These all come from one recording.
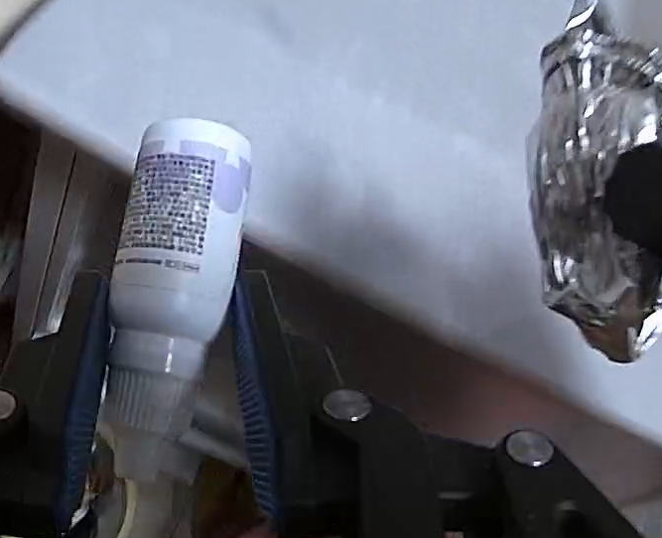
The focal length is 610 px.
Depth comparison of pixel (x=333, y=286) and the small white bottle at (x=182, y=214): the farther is pixel (x=333, y=286).
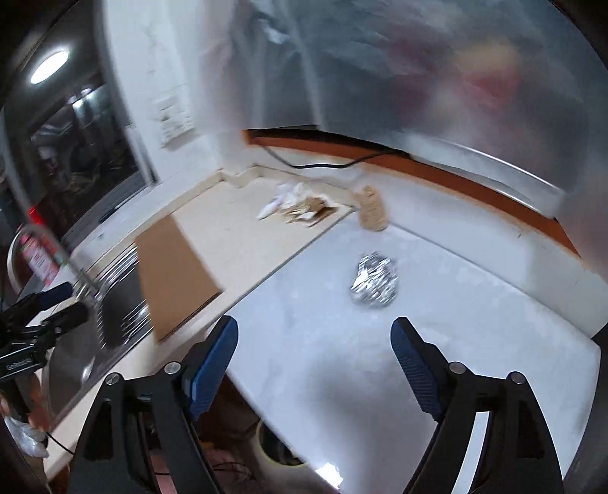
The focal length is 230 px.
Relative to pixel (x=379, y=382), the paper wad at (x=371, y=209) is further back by 147 millimetres.
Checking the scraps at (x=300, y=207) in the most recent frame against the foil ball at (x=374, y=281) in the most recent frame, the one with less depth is the foil ball.
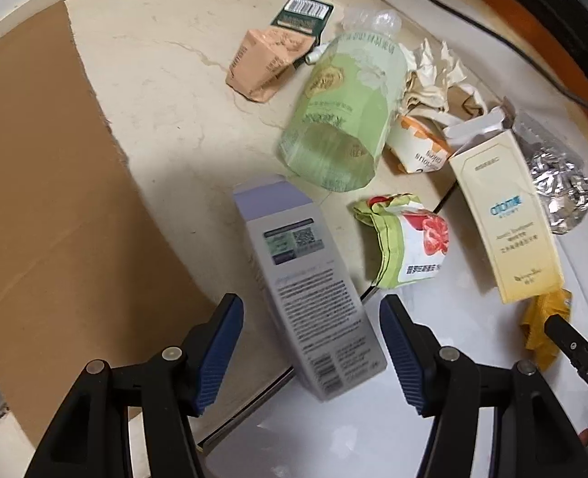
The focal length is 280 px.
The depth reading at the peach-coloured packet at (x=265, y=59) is 150 millimetres.
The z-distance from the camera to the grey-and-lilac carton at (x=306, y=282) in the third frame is 110 millimetres.
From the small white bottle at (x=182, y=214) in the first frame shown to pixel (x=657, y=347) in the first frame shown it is 344 millimetres.
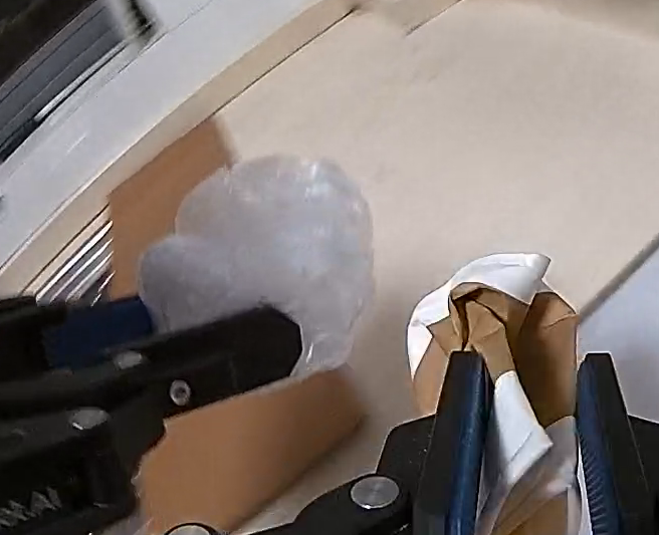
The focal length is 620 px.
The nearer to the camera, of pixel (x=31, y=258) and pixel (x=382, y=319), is pixel (x=382, y=319).
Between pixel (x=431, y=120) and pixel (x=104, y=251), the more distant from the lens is pixel (x=104, y=251).
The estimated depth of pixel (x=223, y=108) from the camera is 632 millimetres.
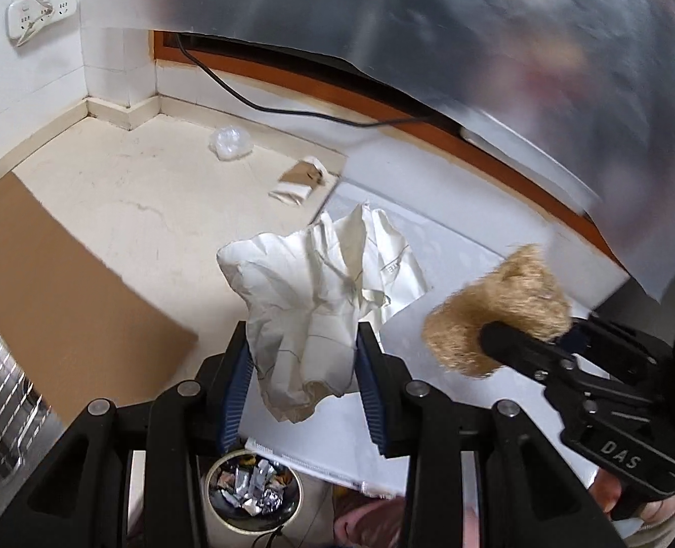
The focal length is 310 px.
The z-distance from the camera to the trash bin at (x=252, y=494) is 630 millimetres.
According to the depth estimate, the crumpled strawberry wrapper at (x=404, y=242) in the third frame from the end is 139 millimetres from the camera.
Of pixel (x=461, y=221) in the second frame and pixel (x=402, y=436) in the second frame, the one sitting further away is pixel (x=461, y=221) in the second frame.
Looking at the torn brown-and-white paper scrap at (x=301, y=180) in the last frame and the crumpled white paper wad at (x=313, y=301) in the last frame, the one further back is the torn brown-and-white paper scrap.
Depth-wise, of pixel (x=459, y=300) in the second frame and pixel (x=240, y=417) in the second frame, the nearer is pixel (x=459, y=300) in the second frame.
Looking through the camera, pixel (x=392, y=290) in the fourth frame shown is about 337 millimetres away.
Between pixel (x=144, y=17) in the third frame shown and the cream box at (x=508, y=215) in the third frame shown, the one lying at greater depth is pixel (x=144, y=17) in the third frame shown.
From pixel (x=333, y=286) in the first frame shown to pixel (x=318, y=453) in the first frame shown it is 173 millimetres.
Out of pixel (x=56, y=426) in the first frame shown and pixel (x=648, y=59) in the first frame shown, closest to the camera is pixel (x=56, y=426) in the first frame shown.
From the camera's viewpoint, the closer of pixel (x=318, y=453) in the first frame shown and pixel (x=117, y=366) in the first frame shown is pixel (x=318, y=453) in the first frame shown.
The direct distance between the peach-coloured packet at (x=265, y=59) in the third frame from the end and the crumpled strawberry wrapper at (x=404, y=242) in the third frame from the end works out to 138 millimetres.
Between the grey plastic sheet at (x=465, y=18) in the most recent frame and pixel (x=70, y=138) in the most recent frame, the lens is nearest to the grey plastic sheet at (x=465, y=18) in the most recent frame.
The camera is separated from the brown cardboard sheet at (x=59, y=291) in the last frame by 229 millimetres.
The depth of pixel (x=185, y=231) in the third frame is 137 millimetres.
